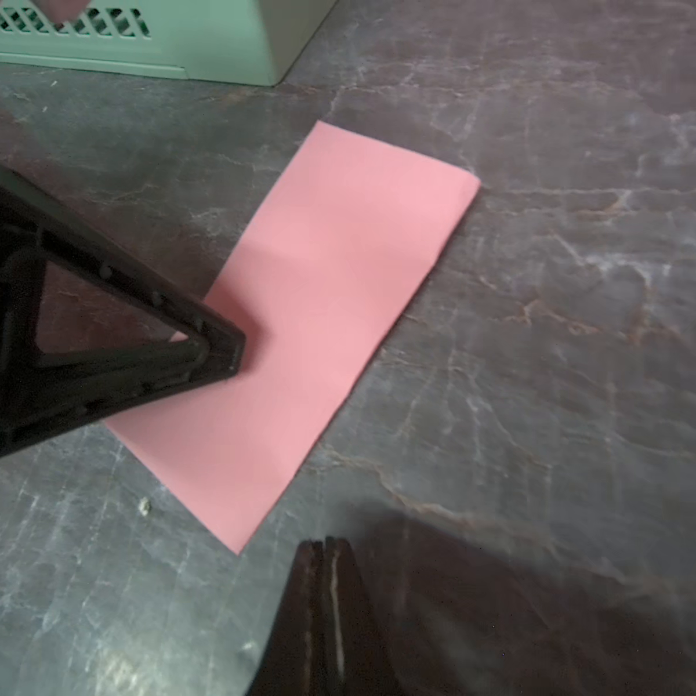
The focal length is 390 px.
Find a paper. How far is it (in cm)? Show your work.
Pixel: (337, 250)
Opposite edges: (171, 490), (409, 152)
Apparent size = sqrt((409 - 171)^2 + (490 - 152)^2) = 413 px
Physical size ≈ 15.5 cm
Depth = focal length * physical size / apparent size = 390 * 15.5 / 413 = 14.6 cm
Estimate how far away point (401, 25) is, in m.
0.222
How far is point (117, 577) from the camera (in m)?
0.119
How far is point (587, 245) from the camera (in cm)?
13.8
